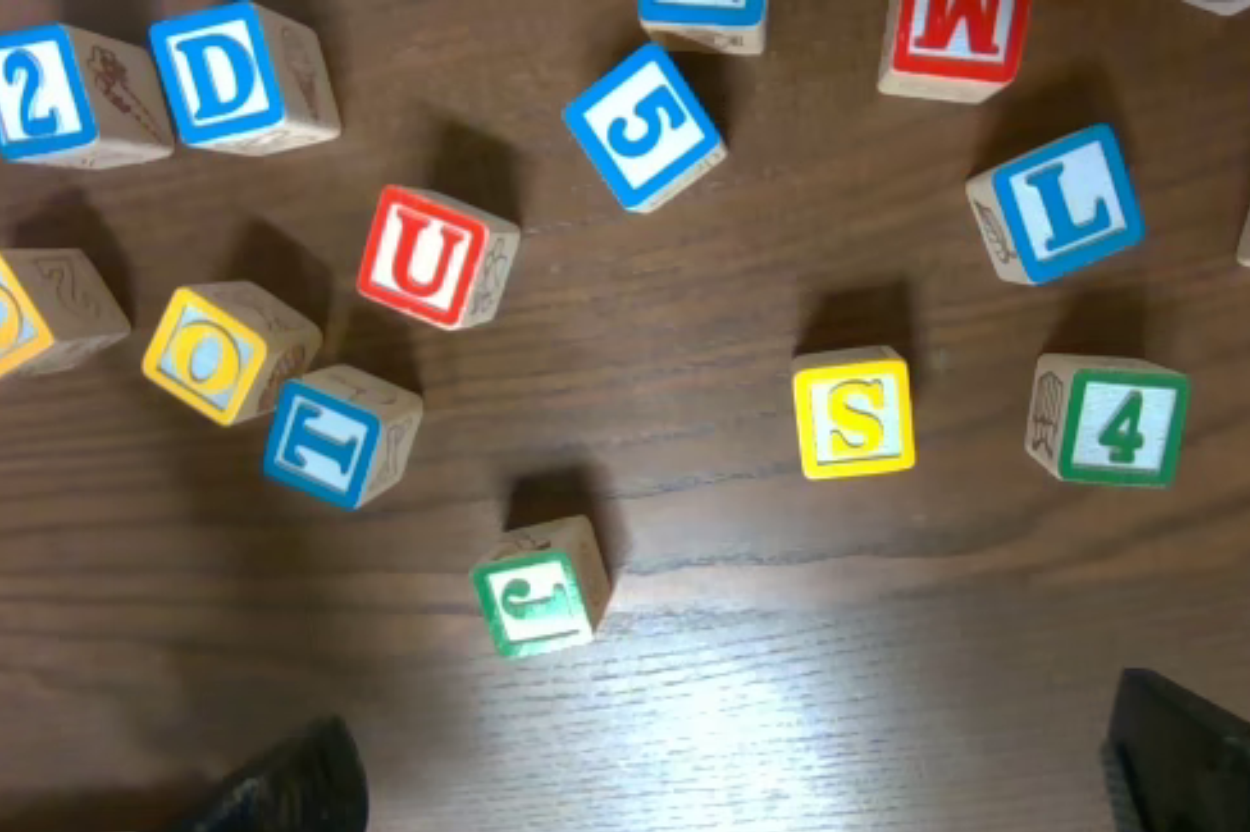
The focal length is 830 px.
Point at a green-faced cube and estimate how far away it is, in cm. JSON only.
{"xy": [1110, 400], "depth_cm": 21.4}
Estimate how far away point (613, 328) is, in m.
0.251
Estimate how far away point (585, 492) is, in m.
0.264
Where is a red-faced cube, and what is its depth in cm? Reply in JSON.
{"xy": [439, 257], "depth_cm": 21.9}
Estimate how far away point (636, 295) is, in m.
0.248
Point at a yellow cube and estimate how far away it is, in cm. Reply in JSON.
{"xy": [854, 408], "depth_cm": 22.0}
